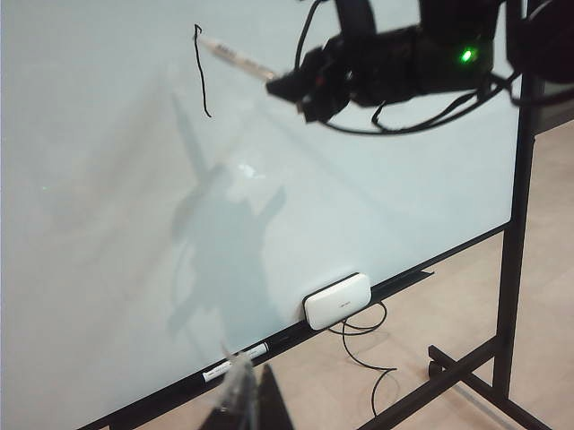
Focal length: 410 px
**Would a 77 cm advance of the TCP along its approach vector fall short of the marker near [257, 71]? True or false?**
False

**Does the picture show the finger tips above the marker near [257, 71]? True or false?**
False

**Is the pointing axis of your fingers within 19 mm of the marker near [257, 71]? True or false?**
False

